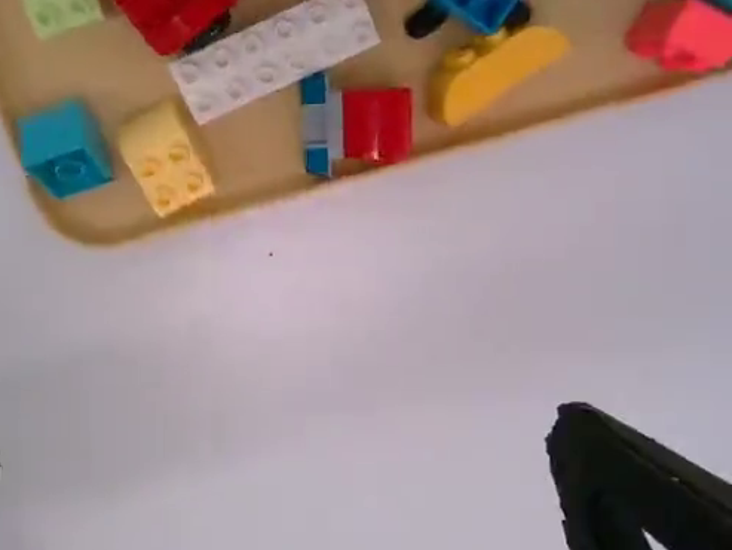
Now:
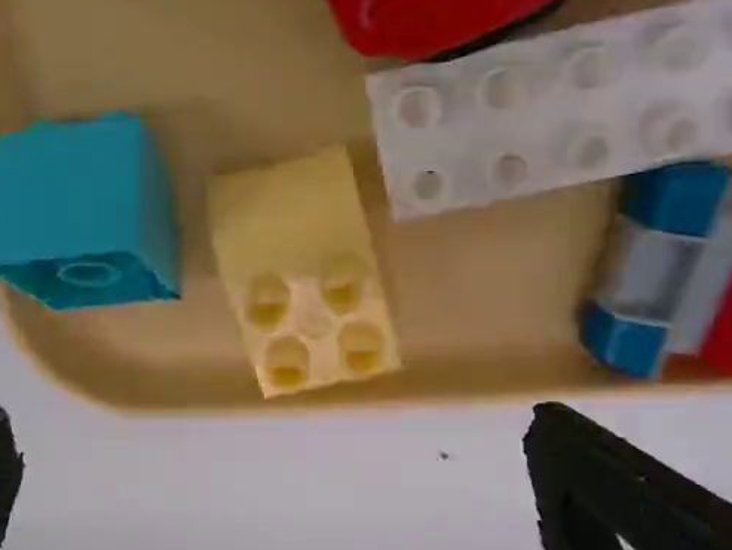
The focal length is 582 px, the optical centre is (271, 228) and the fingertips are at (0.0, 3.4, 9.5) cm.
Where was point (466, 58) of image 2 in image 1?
[204, 49]
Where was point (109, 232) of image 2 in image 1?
[76, 141]
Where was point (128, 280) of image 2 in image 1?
[89, 171]
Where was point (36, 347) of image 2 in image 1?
[53, 221]
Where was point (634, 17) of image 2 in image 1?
[269, 19]
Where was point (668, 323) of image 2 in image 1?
[326, 144]
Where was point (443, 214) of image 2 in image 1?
[217, 119]
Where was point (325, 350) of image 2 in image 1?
[178, 186]
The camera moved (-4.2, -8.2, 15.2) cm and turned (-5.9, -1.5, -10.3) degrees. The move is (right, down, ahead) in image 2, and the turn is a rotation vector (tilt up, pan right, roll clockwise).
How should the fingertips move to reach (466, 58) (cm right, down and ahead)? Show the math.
In image 1: (204, 49)
Lens distortion: small
Corrected for the turn = (204, 49) rotated by (5.9, 1.5, 10.3) degrees = (257, -26)
Parallax in x = 257 − 466 = -209 px
Pixels from centre = 257 − 271 = -14 px
Depth = (focal length × move right − pixels from centre × move ahead) ÷ parallax = (582 × (-4.2) − (-14) × 15.2) ÷ (-209) = (-2444.4 − (-212.8)) ÷ (-209) = -2231.6 ÷ (-209) = 10.7 cm
Right of the camera = (x − centre x) × depth ÷ focal length = (466 − 271) × 10.7 ÷ 582 = 3.6 cm
Down from the camera = (y − centre y) × depth ÷ focal length = (58 − 228) × 10.7 ÷ 582 = -3.1 cm
From the fingertips = (right, down, depth) − fingertips = (3.6, -3.1, 10.7) − (0.0, 3.4, 9.5) = (3.6, -6.5, 1.2) cm
Is that point where the fingertips would close? no
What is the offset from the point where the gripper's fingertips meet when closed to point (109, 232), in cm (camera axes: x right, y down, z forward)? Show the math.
In image 1: (76, 141)
Lens distortion: small
Corrected for the turn = (76, 141) rotated by (5.9, 1.5, 10.3) degrees = (113, 47)
Parallax in y = 47 − 232 = -185 px
Pixels from centre = 47 − 228 = -181 px
Depth = (focal length × move down − pixels from centre × move ahead) ÷ parallax = (582 × (-8.2) − (-181) × 15.2) ÷ (-185) = (-4772.4 − (-2751.2)) ÷ (-185) = -2021.2 ÷ (-185) = 10.9 cm
Right of the camera = (x − centre x) × depth ÷ focal length = (109 − 271) × 10.9 ÷ 582 = -3.0 cm
Down from the camera = (y − centre y) × depth ÷ focal length = (232 − 228) × 10.9 ÷ 582 = 0.1 cm
From the fingertips = (right, down, depth) − fingertips = (-3.0, 0.1, 10.9) − (0.0, 3.4, 9.5) = (-3.0, -3.3, 1.4) cm
Is that point where the fingertips would close? no
